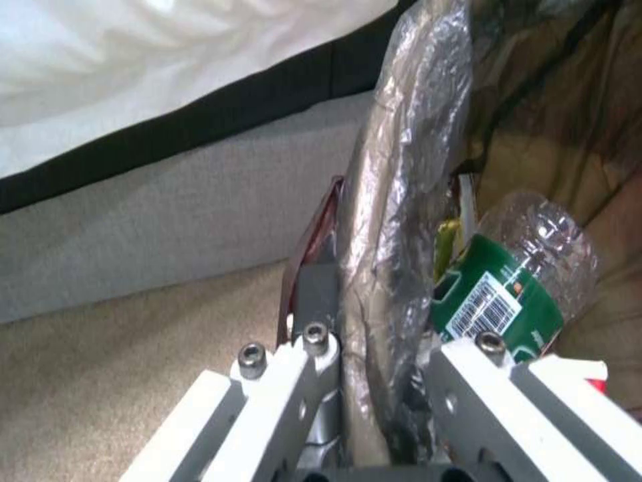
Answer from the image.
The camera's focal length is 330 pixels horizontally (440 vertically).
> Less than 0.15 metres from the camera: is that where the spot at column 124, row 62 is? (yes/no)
No
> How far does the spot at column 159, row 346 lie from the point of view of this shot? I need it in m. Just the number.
0.452
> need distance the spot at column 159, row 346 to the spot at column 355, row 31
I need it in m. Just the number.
0.393
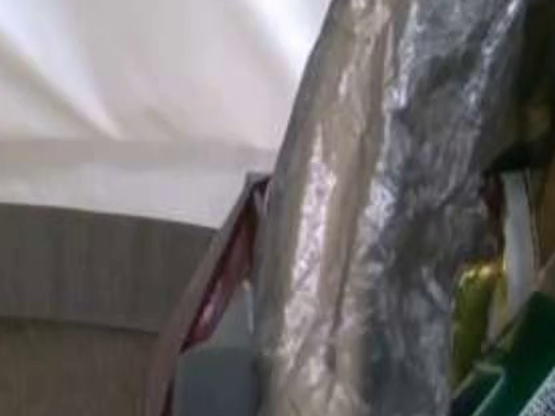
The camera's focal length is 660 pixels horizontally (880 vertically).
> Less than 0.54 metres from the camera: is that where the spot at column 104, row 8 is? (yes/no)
Yes
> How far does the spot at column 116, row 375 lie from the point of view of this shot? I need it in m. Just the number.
0.552
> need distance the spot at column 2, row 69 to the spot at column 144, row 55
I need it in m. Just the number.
0.054
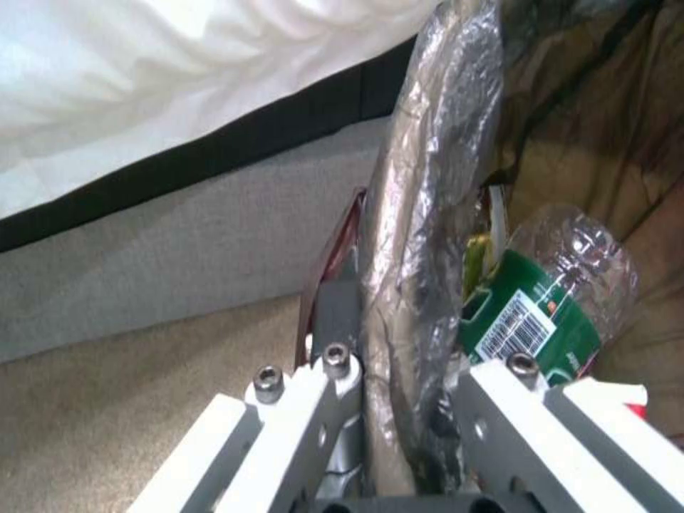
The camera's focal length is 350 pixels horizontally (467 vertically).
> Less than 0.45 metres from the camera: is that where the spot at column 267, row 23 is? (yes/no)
Yes
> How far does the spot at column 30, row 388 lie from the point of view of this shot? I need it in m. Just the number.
0.438
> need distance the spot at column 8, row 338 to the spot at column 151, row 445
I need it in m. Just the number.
0.200
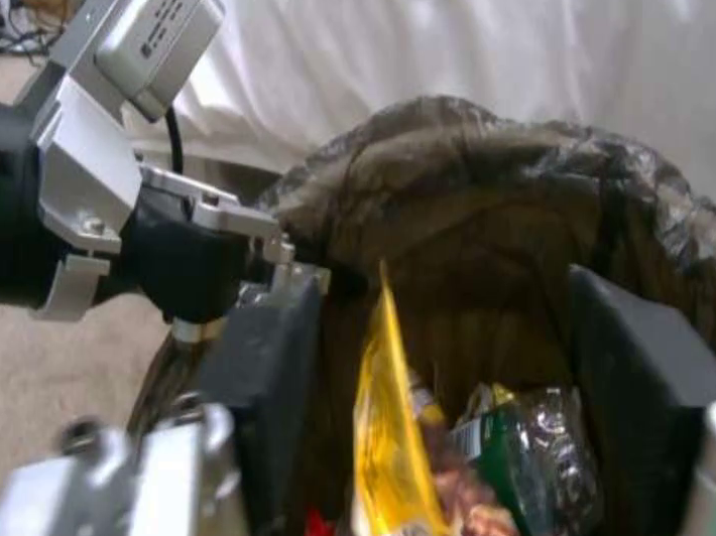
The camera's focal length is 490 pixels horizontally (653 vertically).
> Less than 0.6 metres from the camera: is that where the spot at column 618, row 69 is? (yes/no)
Yes
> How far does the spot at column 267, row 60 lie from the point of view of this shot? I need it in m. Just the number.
0.554
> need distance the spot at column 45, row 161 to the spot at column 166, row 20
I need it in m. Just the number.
0.050
